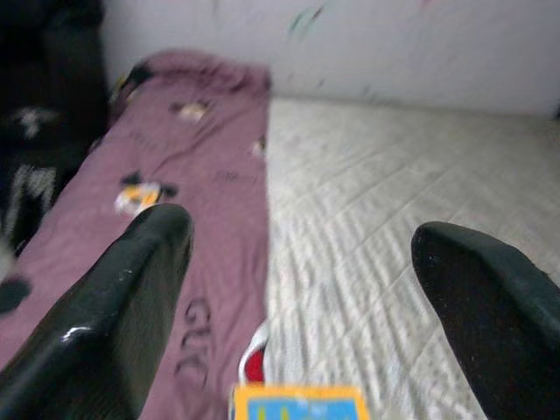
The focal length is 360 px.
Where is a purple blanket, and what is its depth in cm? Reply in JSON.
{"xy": [203, 152], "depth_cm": 89.4}
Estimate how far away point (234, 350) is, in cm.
46.1
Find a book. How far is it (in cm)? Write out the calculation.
Location: (254, 402)
Edge pixels: (232, 402), (364, 402)
Size in pixels = 364 - 232 = 132 px
Real size ≈ 16.3 cm
Depth = focal length × real size / size in pixels = 360 × 16.3 / 132 = 44.5 cm
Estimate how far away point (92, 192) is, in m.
0.728
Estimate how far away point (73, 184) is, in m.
0.762
